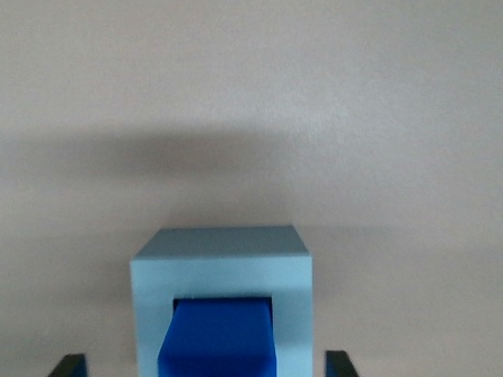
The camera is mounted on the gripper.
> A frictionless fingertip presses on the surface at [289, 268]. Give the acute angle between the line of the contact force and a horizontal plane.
Approx. 89°
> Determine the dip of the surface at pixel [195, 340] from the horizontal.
Approx. 86°
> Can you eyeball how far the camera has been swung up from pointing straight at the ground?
Approx. 4°
